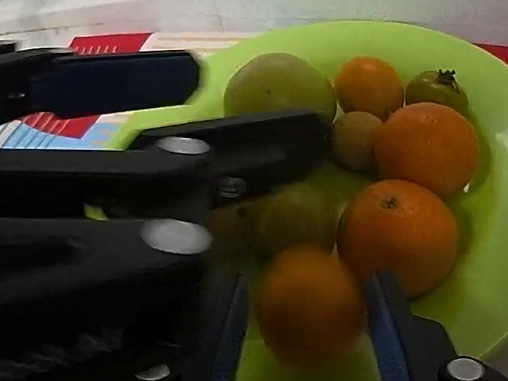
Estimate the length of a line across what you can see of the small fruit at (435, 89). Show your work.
Real size ≈ 2.8 cm
Opposite edges: (408, 82), (466, 97)
Size in pixels = √((466 − 408)² + (97 − 82)²) = 60 px
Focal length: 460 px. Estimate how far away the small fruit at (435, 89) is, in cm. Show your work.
Distance from the camera = focal length × real size ÷ size in pixels = 460 × 2.8 ÷ 60 = 21.5 cm
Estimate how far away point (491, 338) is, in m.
0.13
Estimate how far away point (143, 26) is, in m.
0.33
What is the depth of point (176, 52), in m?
0.15
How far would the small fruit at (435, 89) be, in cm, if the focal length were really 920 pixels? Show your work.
Distance from the camera = focal length × real size ÷ size in pixels = 920 × 2.8 ÷ 60 = 42.9 cm
